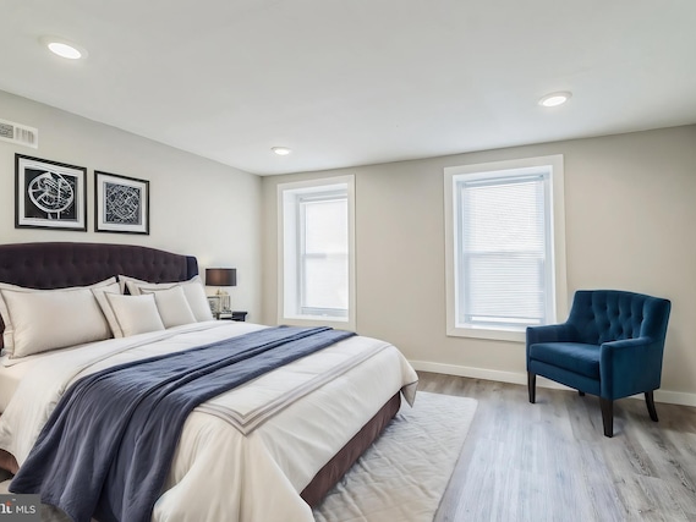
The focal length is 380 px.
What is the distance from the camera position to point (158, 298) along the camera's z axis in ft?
10.2

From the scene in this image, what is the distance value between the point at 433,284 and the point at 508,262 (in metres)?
0.80

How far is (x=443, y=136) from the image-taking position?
3.46 metres

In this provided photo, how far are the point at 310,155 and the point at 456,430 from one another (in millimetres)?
2992

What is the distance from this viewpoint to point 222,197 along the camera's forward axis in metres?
4.43

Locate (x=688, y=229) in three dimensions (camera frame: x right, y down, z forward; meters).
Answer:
(2.87, -0.27, 3.18)

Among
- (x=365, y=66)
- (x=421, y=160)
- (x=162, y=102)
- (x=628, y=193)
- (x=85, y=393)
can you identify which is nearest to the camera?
(x=85, y=393)

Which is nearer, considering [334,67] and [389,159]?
[334,67]

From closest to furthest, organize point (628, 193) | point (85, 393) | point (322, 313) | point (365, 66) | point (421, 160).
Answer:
point (85, 393) < point (365, 66) < point (628, 193) < point (421, 160) < point (322, 313)

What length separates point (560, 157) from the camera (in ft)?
11.7

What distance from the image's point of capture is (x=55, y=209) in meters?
2.87

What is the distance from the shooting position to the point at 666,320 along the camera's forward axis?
2.80m

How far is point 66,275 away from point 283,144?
213cm

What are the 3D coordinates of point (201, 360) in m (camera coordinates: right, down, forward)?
(-0.83, 0.56, 2.13)

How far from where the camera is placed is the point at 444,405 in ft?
10.3

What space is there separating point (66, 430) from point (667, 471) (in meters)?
3.19

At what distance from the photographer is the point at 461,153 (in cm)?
398

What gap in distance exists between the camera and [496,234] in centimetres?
400

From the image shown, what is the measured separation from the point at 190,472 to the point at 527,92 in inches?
115

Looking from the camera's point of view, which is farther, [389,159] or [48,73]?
[389,159]

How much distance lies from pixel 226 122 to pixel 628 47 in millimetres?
2768

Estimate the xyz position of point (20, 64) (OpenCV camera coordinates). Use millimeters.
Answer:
(-1945, -1168, 2225)

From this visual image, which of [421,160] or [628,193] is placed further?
[421,160]
